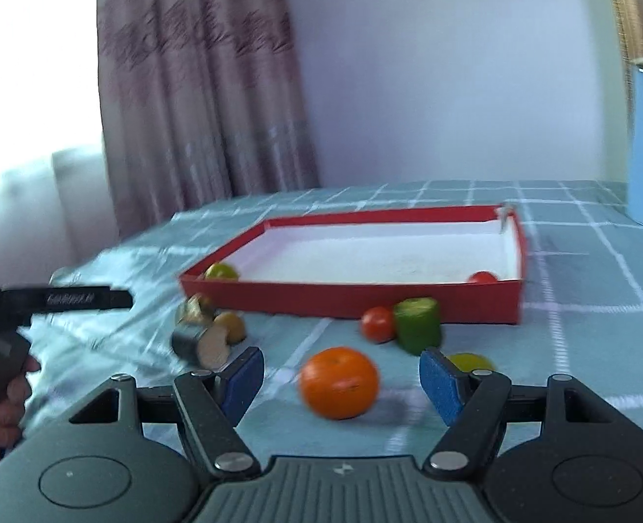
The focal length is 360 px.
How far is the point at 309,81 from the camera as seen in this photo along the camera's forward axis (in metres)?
1.40

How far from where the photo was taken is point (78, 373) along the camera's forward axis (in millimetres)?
261

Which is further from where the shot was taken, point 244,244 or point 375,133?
point 375,133

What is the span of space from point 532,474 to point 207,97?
51.83 inches

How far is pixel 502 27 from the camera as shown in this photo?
86.3cm

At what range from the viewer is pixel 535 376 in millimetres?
184

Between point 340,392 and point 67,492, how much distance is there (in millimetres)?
154

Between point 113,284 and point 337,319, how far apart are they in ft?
1.20

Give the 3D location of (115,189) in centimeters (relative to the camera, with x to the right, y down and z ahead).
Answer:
(-60.0, -20.8, 93.3)

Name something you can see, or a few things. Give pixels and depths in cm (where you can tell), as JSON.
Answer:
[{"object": "green tomato", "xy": [220, 272]}, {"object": "yellow-green fruit", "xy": [469, 361]}, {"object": "orange", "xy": [339, 384], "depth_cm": 18.4}, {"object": "small red tomato", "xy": [482, 277]}, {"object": "red tray", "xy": [346, 295], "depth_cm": 27.4}]

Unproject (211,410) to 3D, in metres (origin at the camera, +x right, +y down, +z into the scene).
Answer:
(-0.025, 0.033, 0.074)

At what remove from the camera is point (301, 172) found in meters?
1.53

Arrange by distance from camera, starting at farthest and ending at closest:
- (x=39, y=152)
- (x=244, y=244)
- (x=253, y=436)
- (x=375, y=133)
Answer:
(x=375, y=133), (x=39, y=152), (x=244, y=244), (x=253, y=436)

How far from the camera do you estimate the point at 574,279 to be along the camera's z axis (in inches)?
10.68

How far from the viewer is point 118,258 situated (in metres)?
0.60

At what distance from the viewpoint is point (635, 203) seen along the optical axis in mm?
361

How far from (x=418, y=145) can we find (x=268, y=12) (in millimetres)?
842
